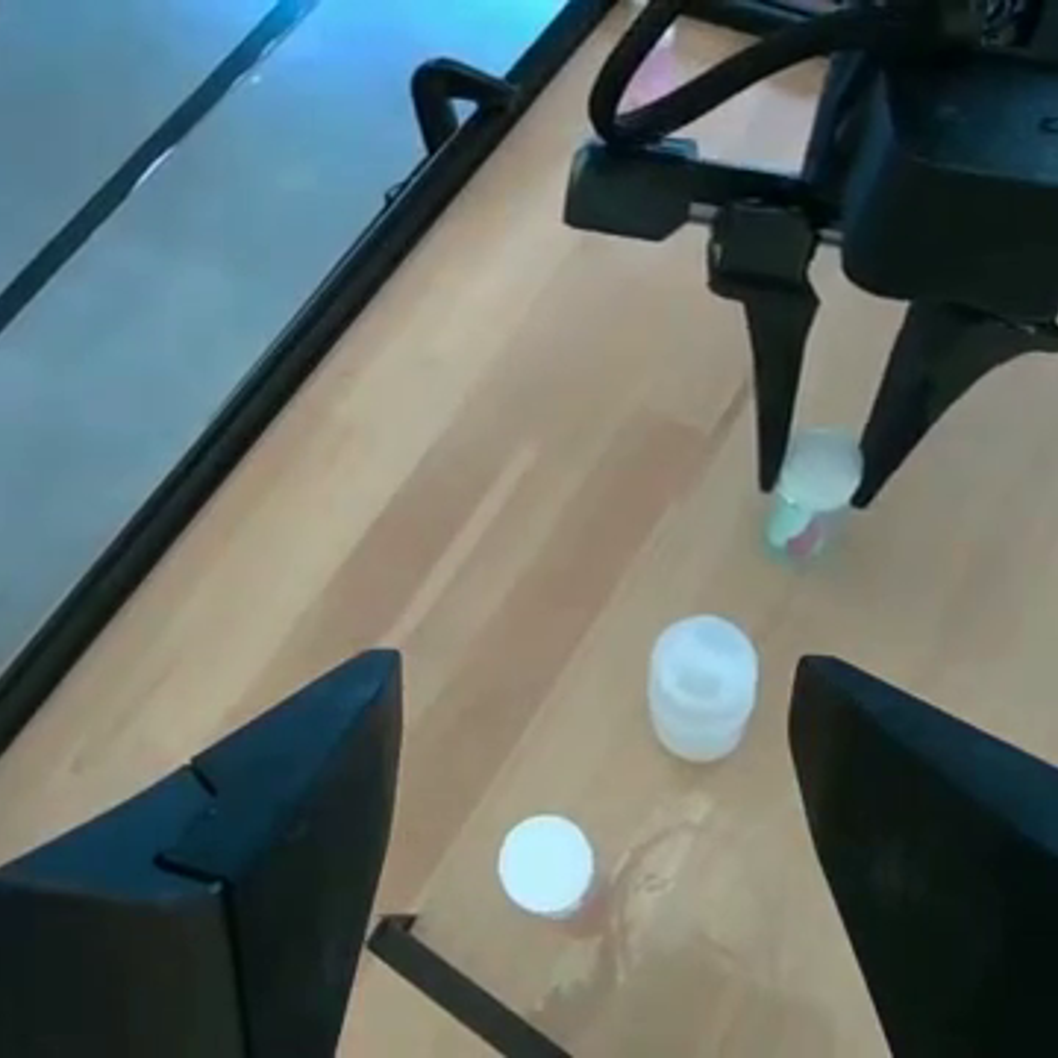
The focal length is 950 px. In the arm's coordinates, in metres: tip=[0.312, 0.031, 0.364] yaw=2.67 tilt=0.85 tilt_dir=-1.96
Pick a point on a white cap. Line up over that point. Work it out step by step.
White cap: pixel (548, 865)
Spot straight below the gripper: (615, 931)
Error right in the picture ≈ -0.018 m
Error up in the picture ≈ 0.011 m
Picture right, in the arm's axes = (cos(yaw), sin(yaw)) = (cos(2.67), sin(2.67)) = (-0.891, 0.454)
Picture up, in the arm's axes = (-sin(yaw), cos(yaw)) = (-0.454, -0.891)
Move = error right × picture right + error up × picture up = -0.018 × (-0.891, 0.454) + 0.011 × (-0.454, -0.891) = (0.011, -0.018) m
New position = tip + move = (0.312, 0.031) + (0.011, -0.018) = (0.323, 0.013) m
Distance to move = √(0.011² + (-0.018)²) = 0.021 m
Lined up already (within 0.02 m)? 0.021 ≥ 0.02, so no
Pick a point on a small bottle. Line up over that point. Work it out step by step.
Small bottle: pixel (703, 662)
Spot straight below the gripper: (615, 931)
Error right in the picture ≈ 0.030 m
Error up in the picture ≈ 0.067 m
Picture right, in the arm's axes = (cos(yaw), sin(yaw)) = (cos(2.67), sin(2.67)) = (-0.891, 0.454)
Picture up, in the arm's axes = (-sin(yaw), cos(yaw)) = (-0.454, -0.891)
Move = error right × picture right + error up × picture up = 0.030 × (-0.891, 0.454) + 0.067 × (-0.454, -0.891) = (-0.057, -0.046) m
New position = tip + move = (0.312, 0.031) + (-0.057, -0.046) = (0.255, -0.015) m
Distance to move = √((-0.057)² + (-0.046)²) = 0.073 m
Lined up already (within 0.02 m)? 0.073 ≥ 0.02, so no
